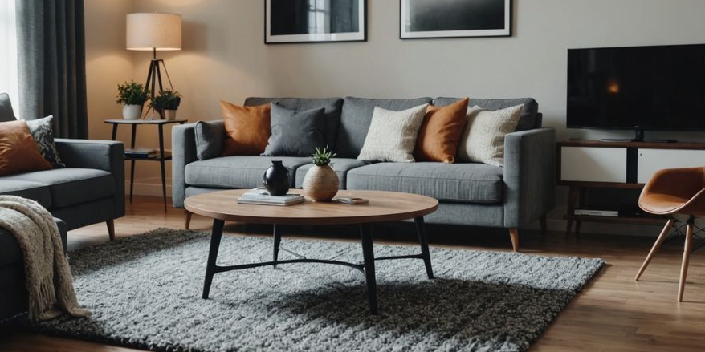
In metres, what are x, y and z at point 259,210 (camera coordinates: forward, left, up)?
(3.28, 0.38, -0.14)

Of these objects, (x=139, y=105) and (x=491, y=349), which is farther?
(x=139, y=105)

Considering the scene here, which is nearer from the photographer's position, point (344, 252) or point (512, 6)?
point (344, 252)

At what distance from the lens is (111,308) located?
3180 mm

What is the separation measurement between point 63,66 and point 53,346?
11.2 feet

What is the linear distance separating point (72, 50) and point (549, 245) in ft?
11.9

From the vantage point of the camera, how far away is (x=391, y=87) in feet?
18.9

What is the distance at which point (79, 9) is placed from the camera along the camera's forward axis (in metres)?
5.93

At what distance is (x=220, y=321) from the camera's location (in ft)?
9.85

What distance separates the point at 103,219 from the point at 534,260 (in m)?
2.41

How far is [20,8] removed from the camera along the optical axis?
5.41m

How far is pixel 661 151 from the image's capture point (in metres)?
4.62

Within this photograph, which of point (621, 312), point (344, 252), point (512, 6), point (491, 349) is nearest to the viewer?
point (491, 349)

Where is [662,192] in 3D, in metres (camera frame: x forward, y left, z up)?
(3.93, -1.51, -0.08)

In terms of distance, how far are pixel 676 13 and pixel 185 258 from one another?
3280 mm

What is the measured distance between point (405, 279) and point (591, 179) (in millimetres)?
1677

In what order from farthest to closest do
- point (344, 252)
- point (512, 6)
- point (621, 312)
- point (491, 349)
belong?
1. point (512, 6)
2. point (344, 252)
3. point (621, 312)
4. point (491, 349)

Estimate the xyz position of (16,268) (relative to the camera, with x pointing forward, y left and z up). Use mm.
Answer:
(2892, 1215, -334)

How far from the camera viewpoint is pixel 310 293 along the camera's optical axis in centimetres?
340

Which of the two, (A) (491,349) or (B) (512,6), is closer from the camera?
(A) (491,349)

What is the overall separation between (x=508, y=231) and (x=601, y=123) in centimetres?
87

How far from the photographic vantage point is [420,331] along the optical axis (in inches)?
113

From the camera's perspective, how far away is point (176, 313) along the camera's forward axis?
311 cm
